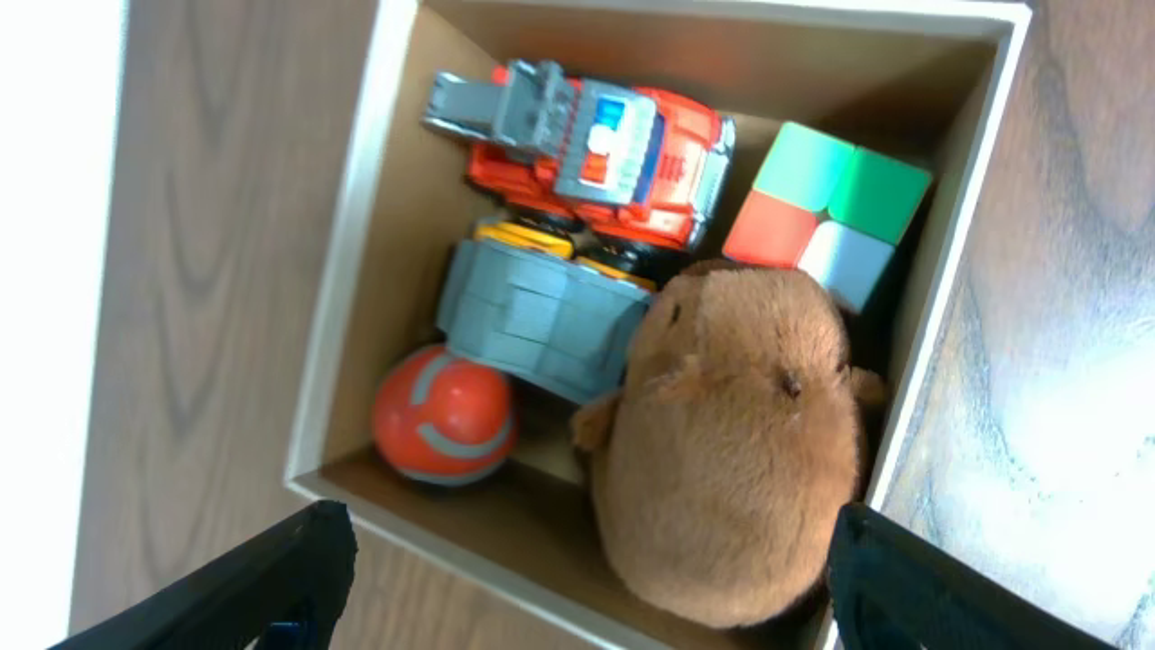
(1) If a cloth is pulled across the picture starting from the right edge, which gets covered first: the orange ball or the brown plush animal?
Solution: the brown plush animal
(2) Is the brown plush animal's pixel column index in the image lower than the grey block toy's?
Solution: no
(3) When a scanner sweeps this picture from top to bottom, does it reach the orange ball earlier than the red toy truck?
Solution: no
